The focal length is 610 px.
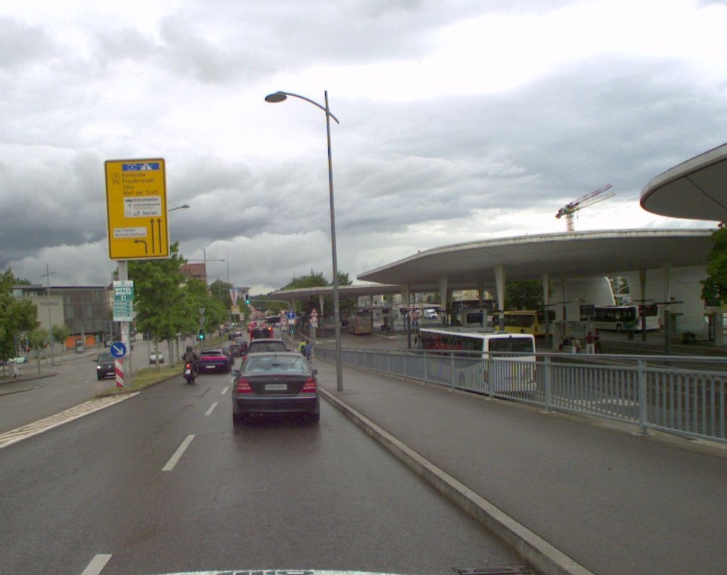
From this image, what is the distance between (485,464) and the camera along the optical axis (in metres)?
6.66

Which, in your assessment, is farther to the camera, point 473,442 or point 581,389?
point 581,389

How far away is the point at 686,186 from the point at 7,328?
49.6 metres

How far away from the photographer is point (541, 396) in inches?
438

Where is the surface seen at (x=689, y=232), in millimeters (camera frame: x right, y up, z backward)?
(15491, 2462, -33517)

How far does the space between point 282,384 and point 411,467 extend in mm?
3981

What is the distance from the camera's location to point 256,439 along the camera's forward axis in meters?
9.47

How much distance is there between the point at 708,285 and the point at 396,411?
88.5 feet

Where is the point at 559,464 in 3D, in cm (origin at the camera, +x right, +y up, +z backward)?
(194, -182, -657)

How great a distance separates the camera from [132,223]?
21.8 m

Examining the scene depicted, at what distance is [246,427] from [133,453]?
2.79 meters

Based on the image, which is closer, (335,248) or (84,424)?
(84,424)

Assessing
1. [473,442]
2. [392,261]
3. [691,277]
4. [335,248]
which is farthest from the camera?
[691,277]

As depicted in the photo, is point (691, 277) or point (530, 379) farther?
point (691, 277)

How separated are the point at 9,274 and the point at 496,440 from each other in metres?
59.6

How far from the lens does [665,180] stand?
17.2m

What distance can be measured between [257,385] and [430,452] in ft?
13.8

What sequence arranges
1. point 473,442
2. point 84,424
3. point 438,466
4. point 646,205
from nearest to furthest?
point 438,466
point 473,442
point 84,424
point 646,205

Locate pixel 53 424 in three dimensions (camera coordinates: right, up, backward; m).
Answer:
(-6.19, -2.67, -10.99)

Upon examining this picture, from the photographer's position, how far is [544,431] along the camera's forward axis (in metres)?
8.73

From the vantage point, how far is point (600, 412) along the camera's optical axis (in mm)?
9266

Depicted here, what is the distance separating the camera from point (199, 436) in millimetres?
9549

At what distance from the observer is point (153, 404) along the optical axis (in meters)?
15.1
